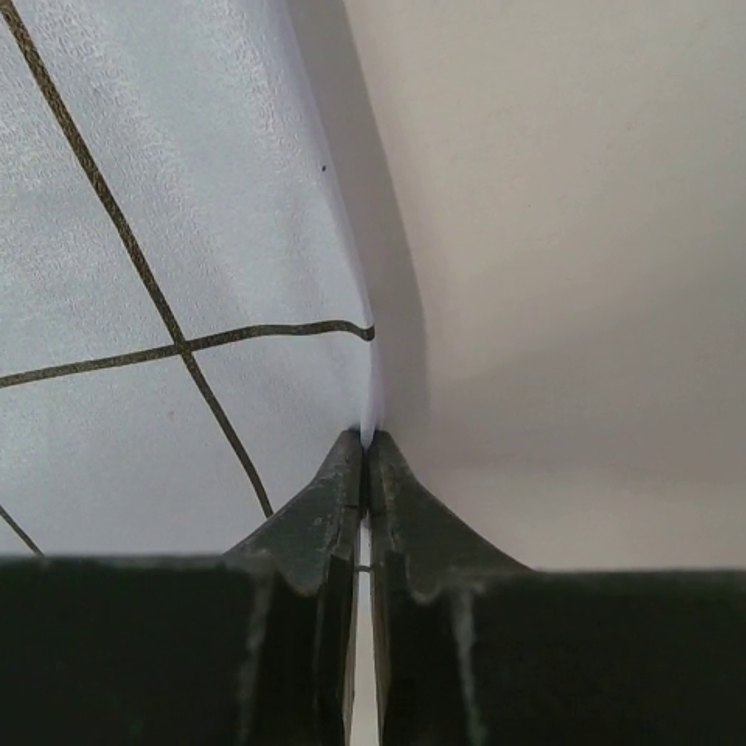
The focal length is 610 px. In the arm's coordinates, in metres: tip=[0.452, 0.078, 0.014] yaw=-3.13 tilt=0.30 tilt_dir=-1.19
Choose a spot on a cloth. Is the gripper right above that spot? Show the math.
Cloth: at (103, 233)
Where the gripper would land: (363, 441)
Error right in the image ≈ -0.052 m
Error up in the image ≈ 0.053 m
Image right, in the arm's axes = (cos(yaw), sin(yaw)) = (cos(-3.13), sin(-3.13)) = (-1.000, -0.012)
Image up, in the arm's axes = (-sin(yaw), cos(yaw)) = (0.012, -1.000)
Move = error right × image right + error up × image up = -0.052 × (-1.000, -0.012) + 0.053 × (0.012, -1.000) = (0.053, -0.052) m
New position = tip + move = (0.452, 0.078) + (0.053, -0.052) = (0.505, 0.026) m
Distance to move = √(0.053² + (-0.052)²) = 0.074 m
Lined up (within 0.02 m)? 0.074 ≥ 0.02, so no
